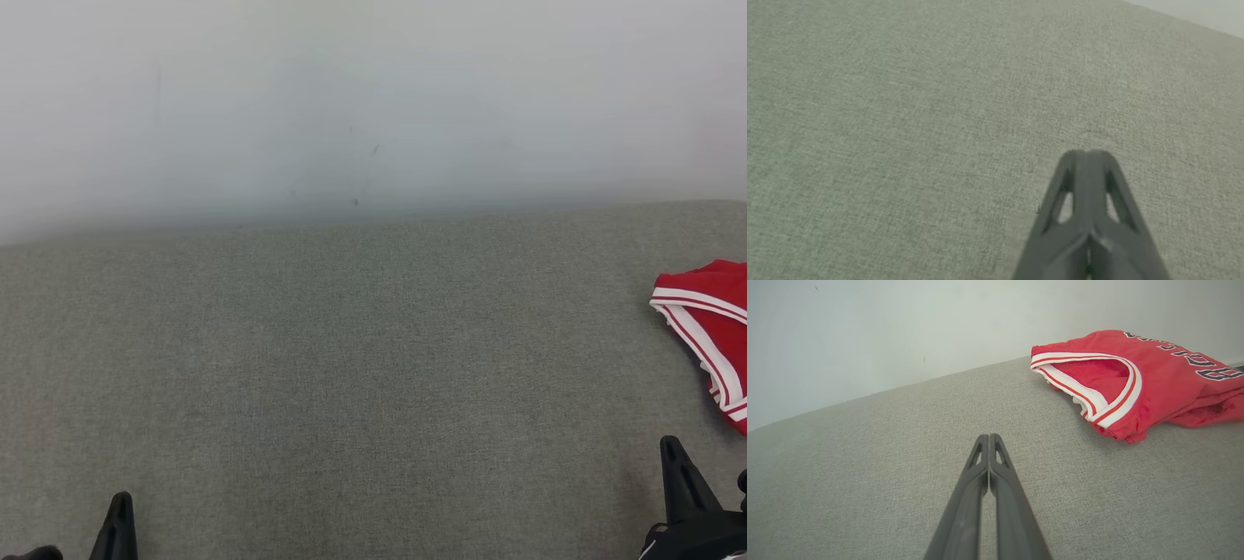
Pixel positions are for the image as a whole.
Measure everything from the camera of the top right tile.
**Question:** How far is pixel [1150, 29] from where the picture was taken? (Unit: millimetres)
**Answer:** 372 millimetres

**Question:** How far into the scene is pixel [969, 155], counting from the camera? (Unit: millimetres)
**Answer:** 220 millimetres

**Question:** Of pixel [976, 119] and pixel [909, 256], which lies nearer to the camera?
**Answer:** pixel [909, 256]

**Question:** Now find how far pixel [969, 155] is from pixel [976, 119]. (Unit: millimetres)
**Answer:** 26 millimetres

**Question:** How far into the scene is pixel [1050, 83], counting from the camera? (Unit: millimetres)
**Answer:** 272 millimetres

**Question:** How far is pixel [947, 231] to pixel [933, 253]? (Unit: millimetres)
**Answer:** 11 millimetres

